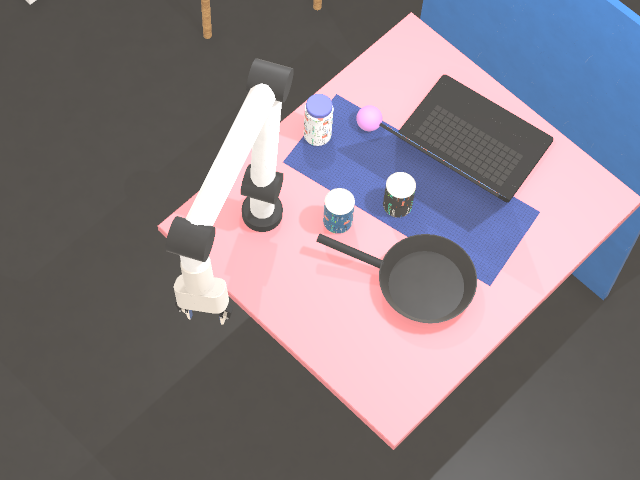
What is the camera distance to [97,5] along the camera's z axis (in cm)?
468.4

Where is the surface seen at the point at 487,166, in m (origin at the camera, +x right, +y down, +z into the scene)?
(0.428, -0.188, 3.626)

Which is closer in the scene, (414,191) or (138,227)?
(414,191)

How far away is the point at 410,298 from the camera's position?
346.2 centimetres

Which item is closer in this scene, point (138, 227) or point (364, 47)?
point (138, 227)

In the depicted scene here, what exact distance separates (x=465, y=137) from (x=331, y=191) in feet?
1.394

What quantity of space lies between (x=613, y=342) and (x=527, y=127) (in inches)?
33.73

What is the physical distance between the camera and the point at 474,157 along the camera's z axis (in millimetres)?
3637

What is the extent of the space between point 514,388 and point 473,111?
89.3 cm

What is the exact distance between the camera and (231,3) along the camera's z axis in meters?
4.706

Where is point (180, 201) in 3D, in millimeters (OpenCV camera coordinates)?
(-429, -119, 4366)

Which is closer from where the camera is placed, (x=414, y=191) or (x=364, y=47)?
(x=414, y=191)

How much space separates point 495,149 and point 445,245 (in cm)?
32.1

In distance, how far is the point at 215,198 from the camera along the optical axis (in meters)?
3.000

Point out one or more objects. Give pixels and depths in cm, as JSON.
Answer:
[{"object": "jar", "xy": [318, 119], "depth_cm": 353.5}, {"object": "can", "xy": [338, 210], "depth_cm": 344.6}]

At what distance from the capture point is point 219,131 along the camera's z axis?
448.3cm

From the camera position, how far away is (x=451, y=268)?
3.503 metres

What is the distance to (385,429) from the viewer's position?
3314 mm
